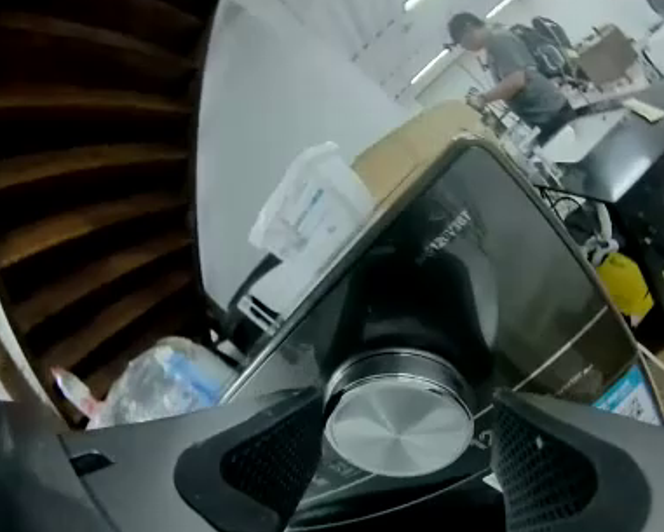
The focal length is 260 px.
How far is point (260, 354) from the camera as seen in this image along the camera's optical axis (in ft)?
0.375

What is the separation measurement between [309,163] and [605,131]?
869mm

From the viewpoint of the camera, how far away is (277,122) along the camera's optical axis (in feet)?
4.841

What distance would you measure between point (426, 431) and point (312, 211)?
24.2 centimetres

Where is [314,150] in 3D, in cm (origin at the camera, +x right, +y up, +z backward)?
(-2.1, 11.7, -26.1)

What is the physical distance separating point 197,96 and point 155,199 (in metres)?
0.639

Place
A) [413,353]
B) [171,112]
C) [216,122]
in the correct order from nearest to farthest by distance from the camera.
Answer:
[413,353], [171,112], [216,122]

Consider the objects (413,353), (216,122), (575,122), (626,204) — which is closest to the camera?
(413,353)

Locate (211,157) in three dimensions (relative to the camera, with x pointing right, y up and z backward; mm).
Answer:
(-775, 664, -1584)

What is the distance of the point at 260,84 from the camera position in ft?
4.664

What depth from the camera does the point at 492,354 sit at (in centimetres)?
8.9

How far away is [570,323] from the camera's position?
0.077 meters

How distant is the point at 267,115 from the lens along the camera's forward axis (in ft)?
4.824

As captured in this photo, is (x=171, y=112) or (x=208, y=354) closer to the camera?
(x=208, y=354)

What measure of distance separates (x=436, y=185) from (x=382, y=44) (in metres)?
4.130

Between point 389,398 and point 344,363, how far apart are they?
0.034m

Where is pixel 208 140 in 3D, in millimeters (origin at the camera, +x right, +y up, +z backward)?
(-800, 768, -1551)

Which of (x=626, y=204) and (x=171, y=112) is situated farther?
(x=171, y=112)

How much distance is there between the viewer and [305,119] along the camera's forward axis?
1454 mm

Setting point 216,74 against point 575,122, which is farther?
point 216,74

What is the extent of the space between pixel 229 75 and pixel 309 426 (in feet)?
6.278

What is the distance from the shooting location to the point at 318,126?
4.779 ft

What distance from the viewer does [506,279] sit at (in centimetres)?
8.1
